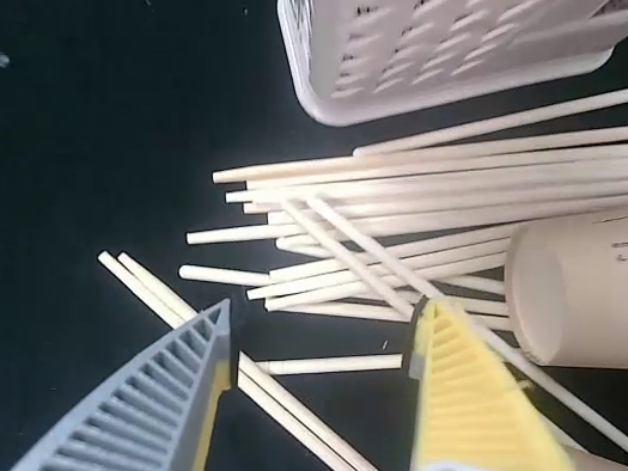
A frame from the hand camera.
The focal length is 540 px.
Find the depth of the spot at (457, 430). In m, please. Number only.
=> 0.093
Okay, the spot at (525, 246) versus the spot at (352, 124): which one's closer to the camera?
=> spot at (525, 246)
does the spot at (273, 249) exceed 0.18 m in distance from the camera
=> Yes
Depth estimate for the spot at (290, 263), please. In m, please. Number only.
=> 0.233
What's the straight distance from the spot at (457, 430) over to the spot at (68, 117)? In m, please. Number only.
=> 0.213
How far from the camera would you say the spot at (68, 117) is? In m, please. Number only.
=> 0.237
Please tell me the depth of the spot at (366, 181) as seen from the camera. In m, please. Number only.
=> 0.238
